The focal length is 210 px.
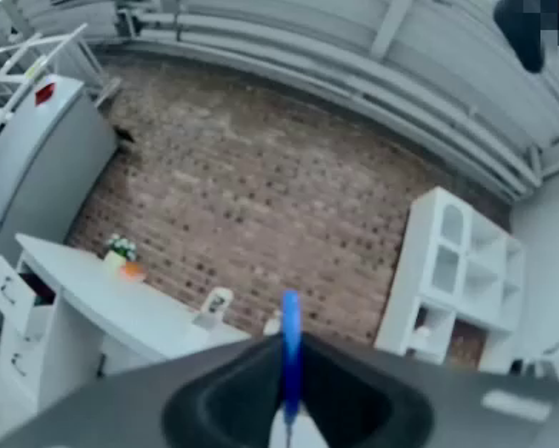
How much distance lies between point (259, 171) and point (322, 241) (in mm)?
604

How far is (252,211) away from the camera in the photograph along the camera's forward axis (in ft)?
4.284

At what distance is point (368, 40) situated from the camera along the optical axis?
1.273 meters

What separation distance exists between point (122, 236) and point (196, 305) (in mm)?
650

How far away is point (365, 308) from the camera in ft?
3.947

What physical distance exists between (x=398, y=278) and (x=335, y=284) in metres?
0.389

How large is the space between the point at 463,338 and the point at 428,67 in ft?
6.986

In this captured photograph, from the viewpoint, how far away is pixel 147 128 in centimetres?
141.5

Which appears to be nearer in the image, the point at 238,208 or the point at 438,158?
the point at 238,208

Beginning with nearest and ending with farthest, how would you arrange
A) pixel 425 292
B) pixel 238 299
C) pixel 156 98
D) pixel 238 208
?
pixel 425 292 < pixel 238 299 < pixel 238 208 < pixel 156 98

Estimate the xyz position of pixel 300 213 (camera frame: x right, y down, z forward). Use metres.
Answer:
(0.133, -0.062, 1.325)

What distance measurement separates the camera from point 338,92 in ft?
4.790

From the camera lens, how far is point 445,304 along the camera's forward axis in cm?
93.2

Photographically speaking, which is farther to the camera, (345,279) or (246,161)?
(246,161)

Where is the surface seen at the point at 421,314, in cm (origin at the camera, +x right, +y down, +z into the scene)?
(93.4, 59.8, 120.2)

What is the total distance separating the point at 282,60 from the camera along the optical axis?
137.7 centimetres

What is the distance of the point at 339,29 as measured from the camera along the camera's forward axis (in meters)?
1.288
